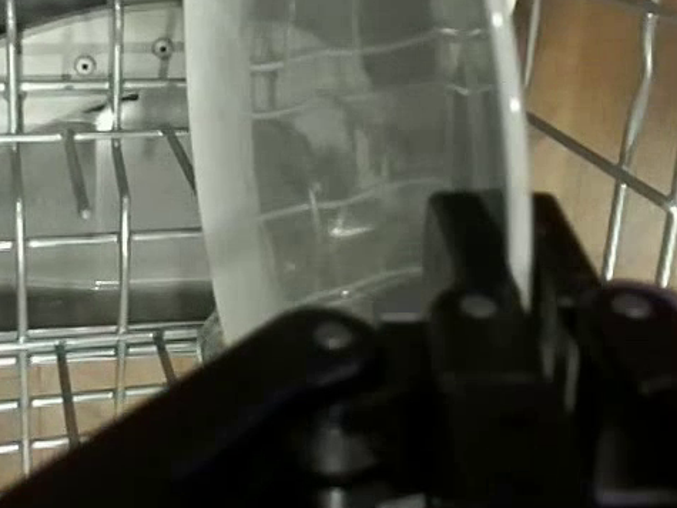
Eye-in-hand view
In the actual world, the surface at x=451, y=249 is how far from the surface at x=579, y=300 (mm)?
21
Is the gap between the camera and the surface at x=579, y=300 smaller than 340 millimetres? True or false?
True.
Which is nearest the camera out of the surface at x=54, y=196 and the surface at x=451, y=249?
surface at x=451, y=249
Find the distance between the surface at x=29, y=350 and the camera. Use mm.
435
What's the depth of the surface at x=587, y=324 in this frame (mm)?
130
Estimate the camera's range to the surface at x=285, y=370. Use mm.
114
